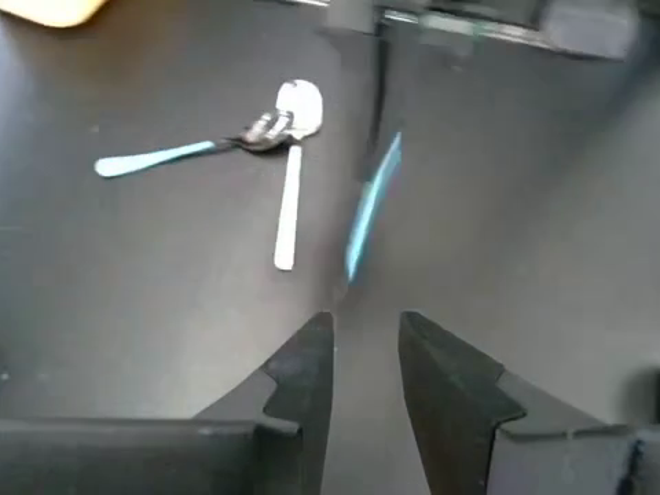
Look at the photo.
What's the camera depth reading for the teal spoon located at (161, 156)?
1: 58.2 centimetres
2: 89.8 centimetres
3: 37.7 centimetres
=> 3
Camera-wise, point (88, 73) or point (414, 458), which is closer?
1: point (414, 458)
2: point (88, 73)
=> 1
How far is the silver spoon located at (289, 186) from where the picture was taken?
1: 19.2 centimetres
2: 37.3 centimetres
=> 2
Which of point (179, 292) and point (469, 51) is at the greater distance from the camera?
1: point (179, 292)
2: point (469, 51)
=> 1
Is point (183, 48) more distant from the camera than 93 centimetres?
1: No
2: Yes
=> 1
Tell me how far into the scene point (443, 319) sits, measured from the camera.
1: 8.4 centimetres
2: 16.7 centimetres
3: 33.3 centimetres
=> 3
